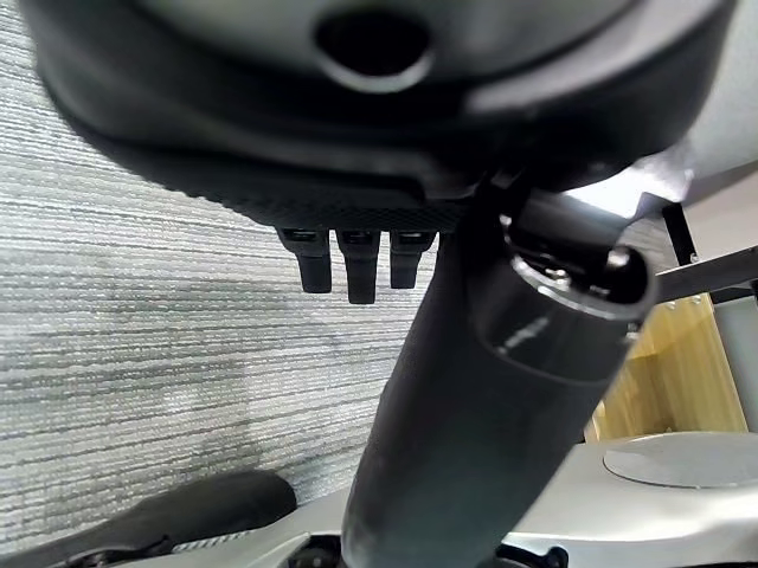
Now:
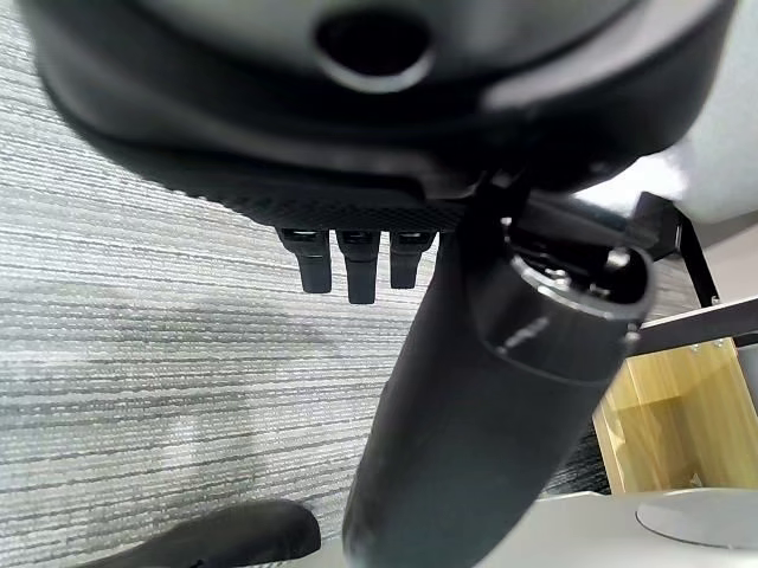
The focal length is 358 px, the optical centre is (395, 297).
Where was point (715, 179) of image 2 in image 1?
[699, 133]
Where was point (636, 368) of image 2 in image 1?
hidden
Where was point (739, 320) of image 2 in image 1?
[717, 275]
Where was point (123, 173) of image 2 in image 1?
hidden
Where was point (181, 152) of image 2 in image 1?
on the gripper
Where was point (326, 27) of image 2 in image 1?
on the gripper
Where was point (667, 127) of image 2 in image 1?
on the gripper
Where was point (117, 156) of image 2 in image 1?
on the gripper
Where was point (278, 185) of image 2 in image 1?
on the gripper
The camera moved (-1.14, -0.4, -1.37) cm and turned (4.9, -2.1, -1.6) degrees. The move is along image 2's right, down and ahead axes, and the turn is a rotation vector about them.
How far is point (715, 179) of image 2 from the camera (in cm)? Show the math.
In image 1: (699, 133)
Lens distortion: small
Without the rotation = (699, 133) rotated by (-4.9, 2.1, 1.6) degrees = (715, 173)
Parallax in y = 173 - 179 = -6 px, too small to triangulate
Depth by eye ≈ 55.7 cm
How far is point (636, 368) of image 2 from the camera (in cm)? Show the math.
In image 1: hidden, so can't triangulate
Depth by eye ≈ 38.7 cm
